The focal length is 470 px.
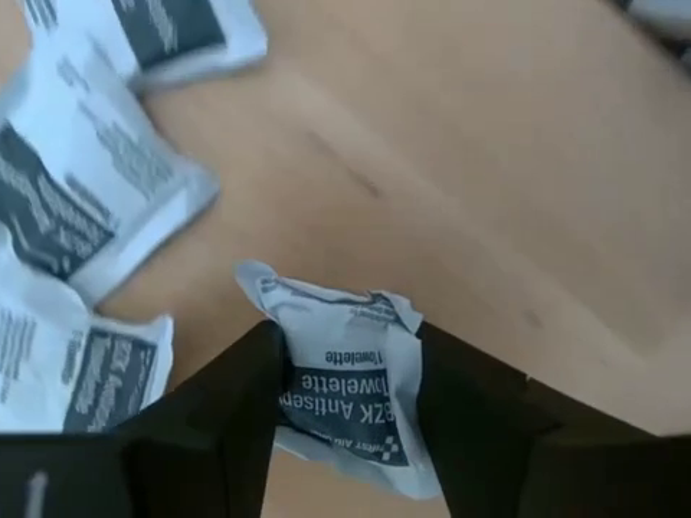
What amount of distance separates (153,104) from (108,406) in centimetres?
7.5

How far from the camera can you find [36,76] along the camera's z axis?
98 mm

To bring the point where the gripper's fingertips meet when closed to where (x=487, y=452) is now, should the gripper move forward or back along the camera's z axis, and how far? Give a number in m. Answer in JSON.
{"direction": "back", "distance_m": 0.038}

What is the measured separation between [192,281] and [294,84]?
55 millimetres

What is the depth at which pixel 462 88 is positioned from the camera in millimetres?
119

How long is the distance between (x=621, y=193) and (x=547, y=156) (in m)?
0.022

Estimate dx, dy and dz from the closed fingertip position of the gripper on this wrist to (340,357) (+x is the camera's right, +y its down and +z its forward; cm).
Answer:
(-0.2, 0.1, -1.0)

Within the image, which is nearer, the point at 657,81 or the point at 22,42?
the point at 22,42

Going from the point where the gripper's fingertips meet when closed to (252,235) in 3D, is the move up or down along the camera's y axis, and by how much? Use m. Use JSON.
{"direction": "up", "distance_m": 0.026}

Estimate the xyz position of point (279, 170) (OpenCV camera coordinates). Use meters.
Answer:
(-0.016, -0.022, 0.114)

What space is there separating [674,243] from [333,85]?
0.321 ft

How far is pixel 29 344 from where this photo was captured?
0.350ft

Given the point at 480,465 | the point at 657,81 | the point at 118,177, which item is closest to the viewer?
the point at 480,465

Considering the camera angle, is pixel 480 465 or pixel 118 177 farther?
pixel 118 177

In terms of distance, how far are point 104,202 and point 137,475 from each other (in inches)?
3.39

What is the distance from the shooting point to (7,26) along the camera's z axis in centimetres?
10.4

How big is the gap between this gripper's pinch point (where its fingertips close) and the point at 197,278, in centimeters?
4.0

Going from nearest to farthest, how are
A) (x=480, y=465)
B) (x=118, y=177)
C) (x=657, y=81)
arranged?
(x=480, y=465), (x=118, y=177), (x=657, y=81)

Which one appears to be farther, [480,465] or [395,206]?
[395,206]

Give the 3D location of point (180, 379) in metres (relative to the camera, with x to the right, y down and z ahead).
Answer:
(-0.042, 0.030, 0.114)

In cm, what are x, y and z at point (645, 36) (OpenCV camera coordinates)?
(7.4, -5.6, 12.3)

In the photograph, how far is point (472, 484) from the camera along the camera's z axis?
0.076 metres

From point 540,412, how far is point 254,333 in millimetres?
55

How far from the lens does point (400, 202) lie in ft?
0.391

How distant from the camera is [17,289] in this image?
4.11 inches

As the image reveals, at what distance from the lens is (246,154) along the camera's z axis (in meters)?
0.113

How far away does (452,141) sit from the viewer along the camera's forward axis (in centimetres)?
12.0
